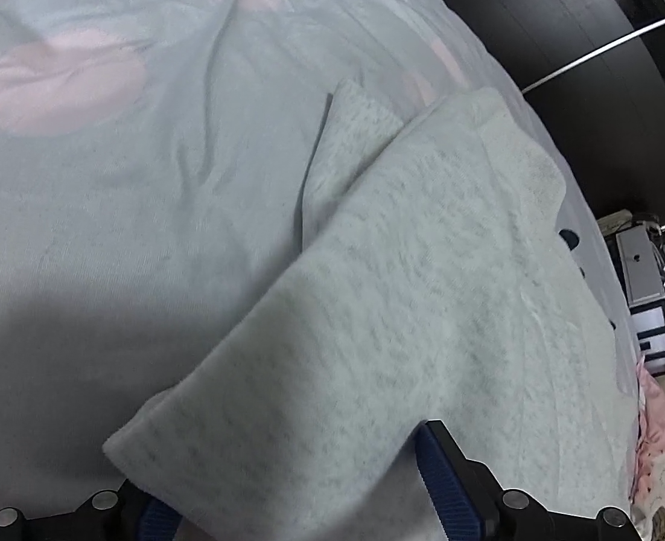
**Question:** Depth-wise, point (x=37, y=347) or point (x=431, y=151): which comes first?
**Answer:** point (x=37, y=347)

**Question:** From where this photo was taken, how far away is point (x=296, y=154)? Give it in millimetres.
**Answer:** approx. 153 millimetres

**Question:** What is the depth value of point (x=55, y=64)? Give it in millimetres.
**Answer:** approx. 98 millimetres

**Question:** How far off is point (x=130, y=258) from whoever took this picture? Give it in millimetres.
**Answer:** approx. 99 millimetres

**Question:** how far between point (x=17, y=481) and point (x=296, y=154)
Give it in millimetres.
**Answer:** approx. 155 millimetres

**Question:** Guess how far point (x=246, y=342) is from the lens. Give it in millimetres.
**Answer:** approx. 91 millimetres

